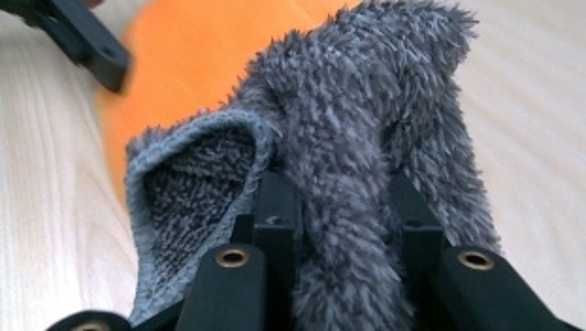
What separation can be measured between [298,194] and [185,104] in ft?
0.203

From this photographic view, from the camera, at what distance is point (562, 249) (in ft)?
0.595

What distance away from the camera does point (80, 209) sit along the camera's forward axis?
194 millimetres

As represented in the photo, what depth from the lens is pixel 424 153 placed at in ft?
0.330

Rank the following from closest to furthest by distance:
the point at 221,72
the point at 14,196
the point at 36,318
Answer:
the point at 221,72 → the point at 36,318 → the point at 14,196

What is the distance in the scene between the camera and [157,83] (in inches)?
5.69

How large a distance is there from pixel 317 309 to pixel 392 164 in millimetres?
41

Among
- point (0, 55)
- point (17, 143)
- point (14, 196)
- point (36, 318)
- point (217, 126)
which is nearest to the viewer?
point (217, 126)

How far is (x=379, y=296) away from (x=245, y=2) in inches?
4.17

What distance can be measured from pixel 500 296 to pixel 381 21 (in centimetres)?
6.5

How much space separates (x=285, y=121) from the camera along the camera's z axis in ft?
0.297

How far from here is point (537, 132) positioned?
0.231 m

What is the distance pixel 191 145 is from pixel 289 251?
37 mm

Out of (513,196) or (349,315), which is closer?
(349,315)

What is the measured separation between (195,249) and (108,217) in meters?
0.115

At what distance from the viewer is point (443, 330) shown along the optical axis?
2.62 inches

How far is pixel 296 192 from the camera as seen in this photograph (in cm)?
8.3

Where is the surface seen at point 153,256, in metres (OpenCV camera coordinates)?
(-0.033, 0.022, 0.098)

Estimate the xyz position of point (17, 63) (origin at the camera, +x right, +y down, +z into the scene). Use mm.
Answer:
(-187, -70, 274)

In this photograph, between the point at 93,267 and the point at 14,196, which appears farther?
the point at 14,196

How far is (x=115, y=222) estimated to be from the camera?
0.189m

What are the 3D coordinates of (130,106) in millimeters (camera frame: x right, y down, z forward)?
(-58, -21, 146)

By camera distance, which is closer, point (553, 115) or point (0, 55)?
point (553, 115)
